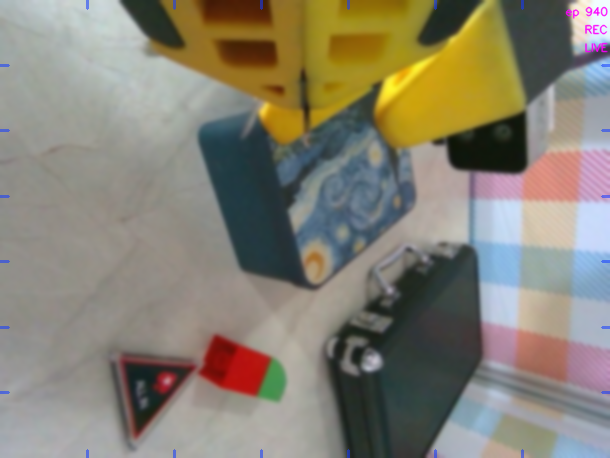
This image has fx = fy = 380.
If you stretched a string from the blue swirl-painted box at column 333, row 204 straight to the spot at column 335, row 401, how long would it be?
25.9 cm
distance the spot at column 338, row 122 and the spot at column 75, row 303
20.7 cm
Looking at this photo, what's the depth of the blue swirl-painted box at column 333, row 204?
27.3 cm
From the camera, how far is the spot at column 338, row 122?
27.3 cm
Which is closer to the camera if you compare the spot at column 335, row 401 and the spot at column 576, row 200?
the spot at column 335, row 401
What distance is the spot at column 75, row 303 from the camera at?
21.9 cm
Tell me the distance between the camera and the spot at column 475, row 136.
18.5 cm
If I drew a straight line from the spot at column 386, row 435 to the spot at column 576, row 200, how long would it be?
54.3 cm
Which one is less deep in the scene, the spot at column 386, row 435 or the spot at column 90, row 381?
the spot at column 90, row 381
